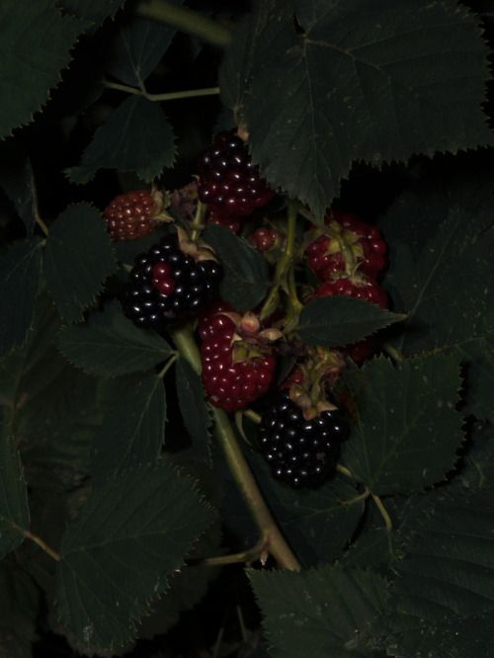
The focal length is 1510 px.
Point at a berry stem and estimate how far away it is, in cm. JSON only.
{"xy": [241, 465], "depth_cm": 35.3}
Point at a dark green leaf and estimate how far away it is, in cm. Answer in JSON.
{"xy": [129, 548], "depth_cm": 32.8}
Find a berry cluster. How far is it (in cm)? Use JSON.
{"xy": [246, 336], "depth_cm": 32.2}
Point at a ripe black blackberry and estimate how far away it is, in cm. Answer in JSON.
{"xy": [170, 285], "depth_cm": 32.1}
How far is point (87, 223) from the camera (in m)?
0.336
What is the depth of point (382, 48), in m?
0.306
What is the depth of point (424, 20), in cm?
30.4
